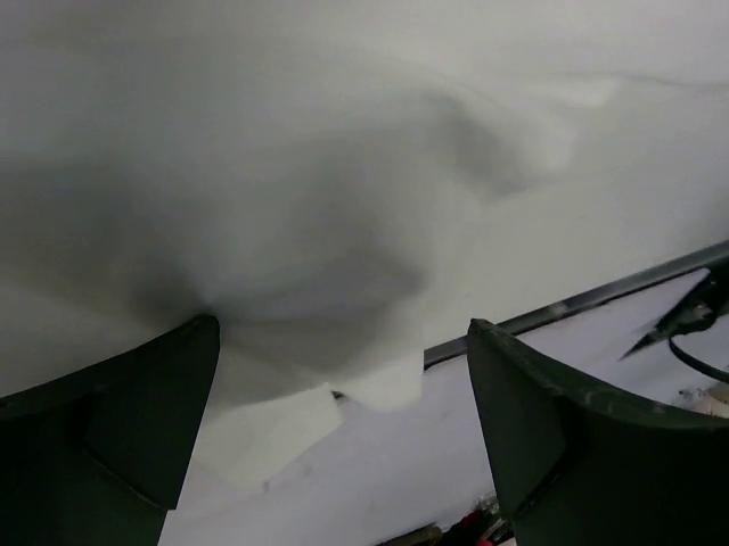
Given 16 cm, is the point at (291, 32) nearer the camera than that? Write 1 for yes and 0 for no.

1

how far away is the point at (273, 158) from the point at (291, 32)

Approx. 3.0 cm

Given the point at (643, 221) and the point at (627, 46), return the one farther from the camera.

The point at (643, 221)

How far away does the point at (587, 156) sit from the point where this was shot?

Approx. 16.4 cm

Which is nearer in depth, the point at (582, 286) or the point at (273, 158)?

The point at (273, 158)

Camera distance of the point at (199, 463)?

Approx. 21.5 cm

